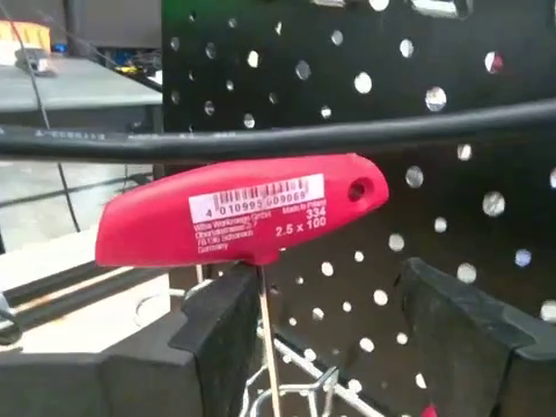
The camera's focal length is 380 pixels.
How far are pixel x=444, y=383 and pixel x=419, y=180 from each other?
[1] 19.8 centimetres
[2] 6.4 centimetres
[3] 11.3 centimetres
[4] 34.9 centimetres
2
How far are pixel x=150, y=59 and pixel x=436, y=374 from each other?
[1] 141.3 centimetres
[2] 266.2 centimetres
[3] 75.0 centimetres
2
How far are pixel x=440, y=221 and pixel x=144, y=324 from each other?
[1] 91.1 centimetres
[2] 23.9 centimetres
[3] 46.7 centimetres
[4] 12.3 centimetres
3
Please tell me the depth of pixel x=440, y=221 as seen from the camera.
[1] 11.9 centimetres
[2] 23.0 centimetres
1
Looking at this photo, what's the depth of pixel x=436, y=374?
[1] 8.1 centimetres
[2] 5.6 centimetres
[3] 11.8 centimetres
1
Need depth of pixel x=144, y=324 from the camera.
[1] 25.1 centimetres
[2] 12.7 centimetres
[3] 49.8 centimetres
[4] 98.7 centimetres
3
